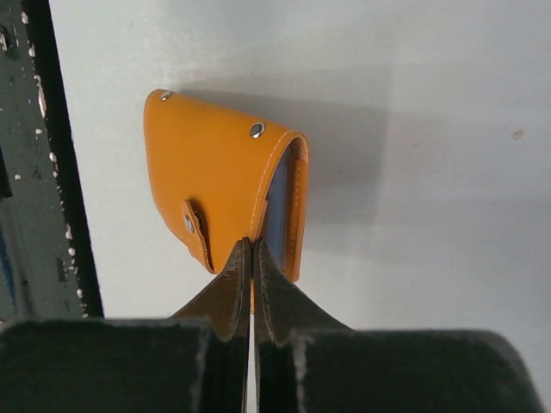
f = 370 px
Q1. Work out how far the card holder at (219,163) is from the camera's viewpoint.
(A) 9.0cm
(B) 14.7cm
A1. B

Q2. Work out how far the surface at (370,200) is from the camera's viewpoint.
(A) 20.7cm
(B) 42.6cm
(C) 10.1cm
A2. A

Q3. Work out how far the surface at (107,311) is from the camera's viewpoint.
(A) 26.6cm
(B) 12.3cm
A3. A

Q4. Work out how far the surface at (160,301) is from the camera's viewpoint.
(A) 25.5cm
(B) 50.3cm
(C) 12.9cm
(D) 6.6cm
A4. A

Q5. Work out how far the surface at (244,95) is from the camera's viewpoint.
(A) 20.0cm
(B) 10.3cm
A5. A

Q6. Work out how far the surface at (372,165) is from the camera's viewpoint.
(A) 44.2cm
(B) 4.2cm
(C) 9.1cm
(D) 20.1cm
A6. D

